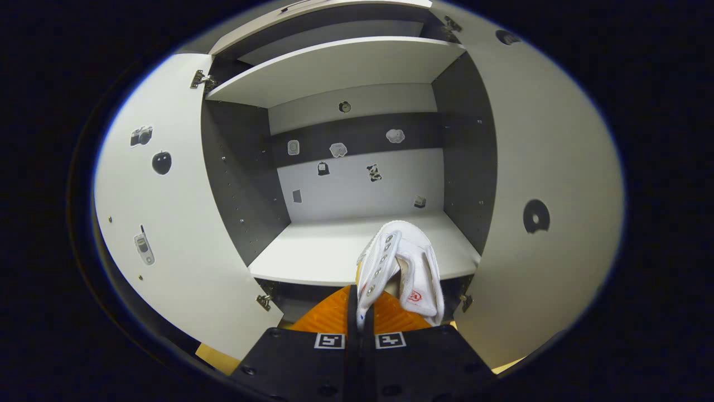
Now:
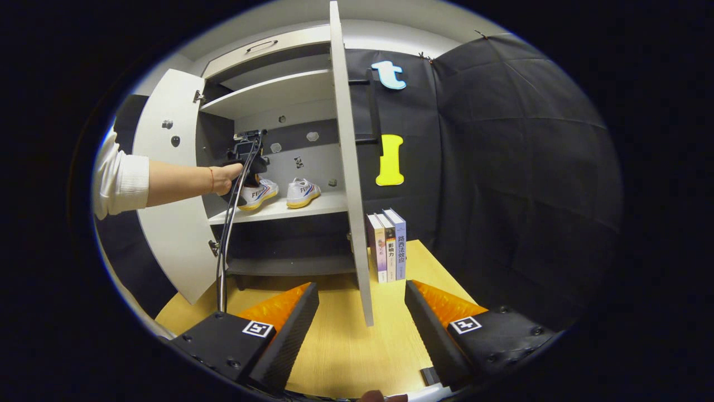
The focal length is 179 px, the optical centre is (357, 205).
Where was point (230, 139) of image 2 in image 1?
[266, 137]
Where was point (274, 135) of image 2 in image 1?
[334, 132]
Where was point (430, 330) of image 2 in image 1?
on the gripper
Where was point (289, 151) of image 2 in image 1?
[359, 155]
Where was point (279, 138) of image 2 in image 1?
[341, 135]
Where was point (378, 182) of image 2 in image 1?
hidden
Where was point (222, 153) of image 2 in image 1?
[256, 158]
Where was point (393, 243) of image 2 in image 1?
hidden
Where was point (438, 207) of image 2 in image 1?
hidden
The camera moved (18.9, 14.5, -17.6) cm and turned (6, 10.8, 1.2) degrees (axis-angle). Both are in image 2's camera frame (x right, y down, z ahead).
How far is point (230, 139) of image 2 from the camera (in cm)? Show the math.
Match in image 1: (266, 137)
Lens distortion: too large to triangulate
Estimated depth: about 57.6 cm
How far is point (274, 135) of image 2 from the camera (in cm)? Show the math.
Match in image 1: (334, 132)
Lens distortion: too large to triangulate
Estimated depth: about 63.1 cm
